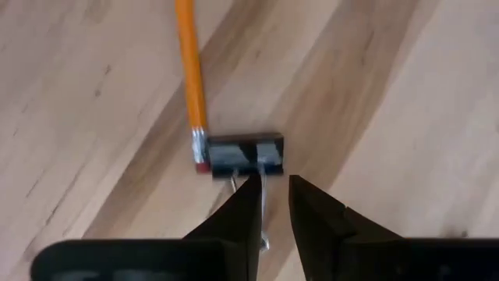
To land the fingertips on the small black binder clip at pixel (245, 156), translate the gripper 1.4 cm to the left, 1.1 cm up and 0.3 cm forward.
